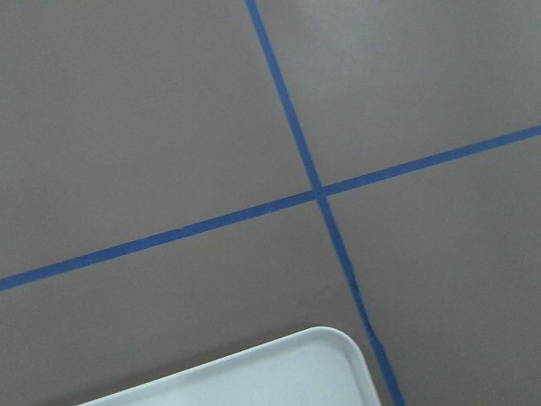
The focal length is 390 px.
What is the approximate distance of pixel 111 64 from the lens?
38.7 centimetres

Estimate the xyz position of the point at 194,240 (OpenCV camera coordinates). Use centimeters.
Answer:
(-6.7, 3.1, 34.4)

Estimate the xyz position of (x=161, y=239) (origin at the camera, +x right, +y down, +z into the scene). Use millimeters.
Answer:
(-95, 30, 343)

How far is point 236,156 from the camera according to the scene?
1.200 feet

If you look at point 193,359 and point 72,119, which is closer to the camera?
point 193,359

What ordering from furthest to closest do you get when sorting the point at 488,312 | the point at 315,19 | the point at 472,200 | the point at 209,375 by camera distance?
the point at 315,19, the point at 472,200, the point at 488,312, the point at 209,375

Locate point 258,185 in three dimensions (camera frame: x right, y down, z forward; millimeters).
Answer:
(-12, -18, 359)

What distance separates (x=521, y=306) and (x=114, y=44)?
1.480 ft

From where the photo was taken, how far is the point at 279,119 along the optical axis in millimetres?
377

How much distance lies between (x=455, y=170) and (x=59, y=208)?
362 millimetres

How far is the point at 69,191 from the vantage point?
1.155ft

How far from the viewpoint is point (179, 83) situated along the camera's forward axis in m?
0.383

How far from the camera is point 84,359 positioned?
0.316 m

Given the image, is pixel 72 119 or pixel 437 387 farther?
pixel 72 119

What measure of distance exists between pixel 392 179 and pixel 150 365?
26.4 cm

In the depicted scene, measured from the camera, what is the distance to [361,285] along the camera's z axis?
0.338 metres

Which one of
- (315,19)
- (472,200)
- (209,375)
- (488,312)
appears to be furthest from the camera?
(315,19)

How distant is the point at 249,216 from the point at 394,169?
0.142 metres

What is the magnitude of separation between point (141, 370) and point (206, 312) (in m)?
0.067

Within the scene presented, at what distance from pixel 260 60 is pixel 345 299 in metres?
0.244

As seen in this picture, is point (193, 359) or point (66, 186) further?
point (66, 186)

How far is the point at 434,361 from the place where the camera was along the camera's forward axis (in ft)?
1.063

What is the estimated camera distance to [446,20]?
16.24 inches
